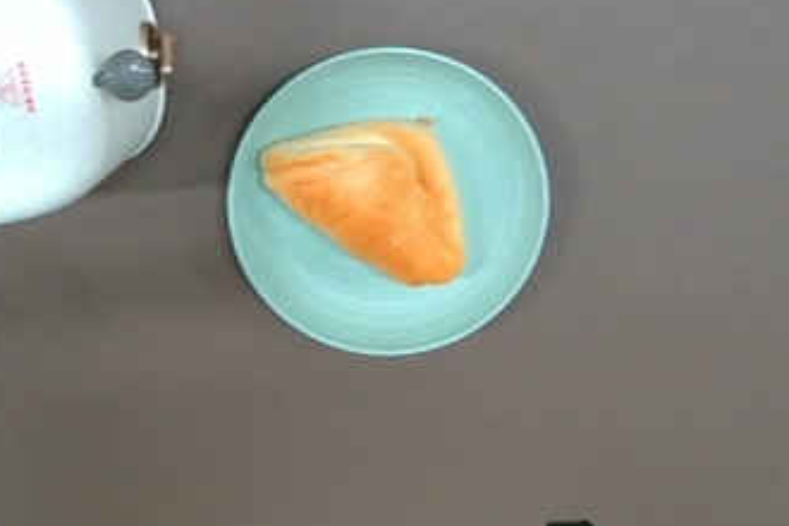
Prompt: Is the orange toast slice at (374,180)'s width under 20 cm?
Response: Yes

Prompt: Can the hand, opened 10 cm, get around the pale green plate?
Response: No

Prompt: What's farther from the viewpoint: the toaster or the orange toast slice at (374,180)?
Response: The orange toast slice lies farther out.

